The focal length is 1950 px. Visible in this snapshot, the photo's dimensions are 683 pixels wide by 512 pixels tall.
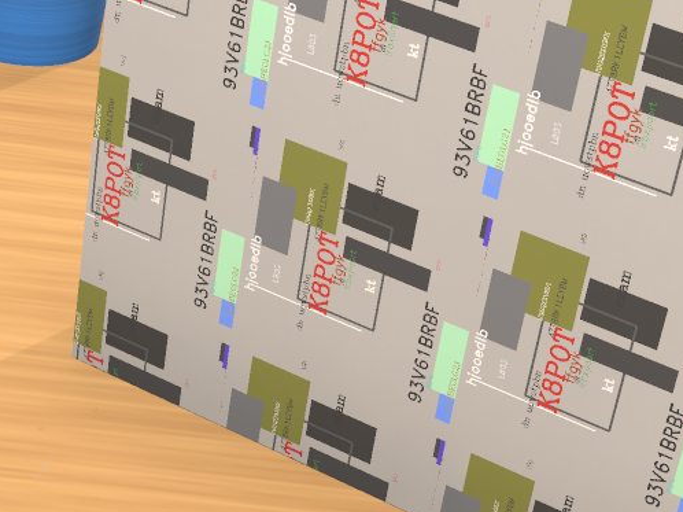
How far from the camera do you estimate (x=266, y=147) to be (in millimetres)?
402

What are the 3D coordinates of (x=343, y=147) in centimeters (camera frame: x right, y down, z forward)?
(0.0, -2.2, 39.3)

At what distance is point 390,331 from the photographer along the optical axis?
405 millimetres

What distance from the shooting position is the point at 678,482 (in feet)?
1.262

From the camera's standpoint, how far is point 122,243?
1.416 feet

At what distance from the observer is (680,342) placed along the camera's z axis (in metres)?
0.372

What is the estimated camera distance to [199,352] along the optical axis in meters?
0.433

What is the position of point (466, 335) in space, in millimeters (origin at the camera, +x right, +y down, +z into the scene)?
(25, 16, 396)

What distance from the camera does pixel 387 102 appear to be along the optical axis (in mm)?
384

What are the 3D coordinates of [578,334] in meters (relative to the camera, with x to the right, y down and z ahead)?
(0.046, 0.015, 0.383)

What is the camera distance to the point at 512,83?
0.369 metres

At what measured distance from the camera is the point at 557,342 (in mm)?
386
